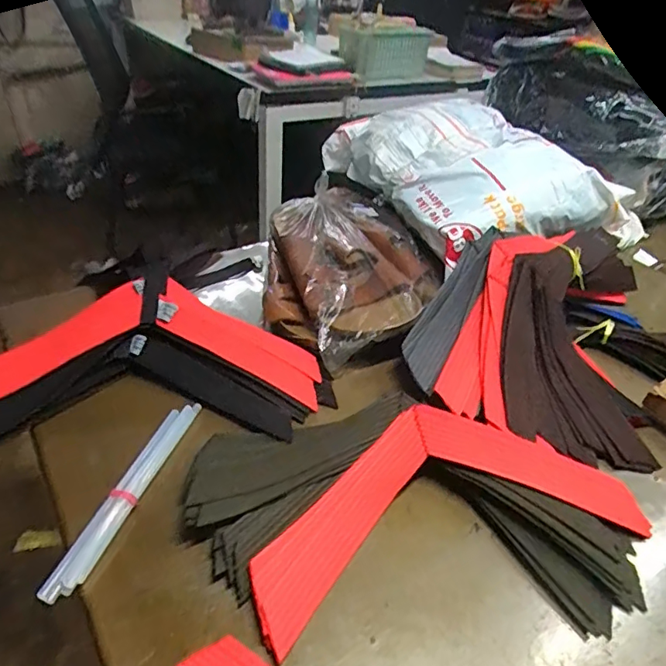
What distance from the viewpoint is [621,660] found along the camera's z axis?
0.360m

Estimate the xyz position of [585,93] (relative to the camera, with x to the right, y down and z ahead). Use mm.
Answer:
(348, -330, 710)

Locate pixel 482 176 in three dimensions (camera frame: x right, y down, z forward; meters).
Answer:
(0.174, -0.183, 0.600)

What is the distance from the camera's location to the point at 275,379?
525mm

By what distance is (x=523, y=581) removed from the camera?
401mm

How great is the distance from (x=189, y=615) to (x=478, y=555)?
0.225 meters

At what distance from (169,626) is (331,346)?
287 millimetres

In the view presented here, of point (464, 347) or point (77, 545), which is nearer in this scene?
point (77, 545)

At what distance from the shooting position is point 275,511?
41.5cm

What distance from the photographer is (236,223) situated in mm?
2303

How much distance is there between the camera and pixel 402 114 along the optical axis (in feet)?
2.332

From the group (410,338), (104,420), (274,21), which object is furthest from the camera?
(274,21)

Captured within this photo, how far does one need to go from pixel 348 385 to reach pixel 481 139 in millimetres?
365

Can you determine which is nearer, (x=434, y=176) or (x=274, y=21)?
(x=434, y=176)

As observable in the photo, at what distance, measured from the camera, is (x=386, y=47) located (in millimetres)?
1442

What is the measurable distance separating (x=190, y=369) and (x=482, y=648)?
34.7cm

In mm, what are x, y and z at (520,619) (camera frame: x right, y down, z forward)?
(137, 210, 378)

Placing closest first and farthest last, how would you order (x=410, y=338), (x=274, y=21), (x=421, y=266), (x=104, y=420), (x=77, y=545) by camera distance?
(x=77, y=545)
(x=104, y=420)
(x=410, y=338)
(x=421, y=266)
(x=274, y=21)

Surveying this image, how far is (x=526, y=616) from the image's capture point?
1.247ft

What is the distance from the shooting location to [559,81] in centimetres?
73.0

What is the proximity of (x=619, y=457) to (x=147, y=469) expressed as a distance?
44.0 cm

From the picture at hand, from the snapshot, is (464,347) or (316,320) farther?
(316,320)

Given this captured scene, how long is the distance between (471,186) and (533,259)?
11.9 cm
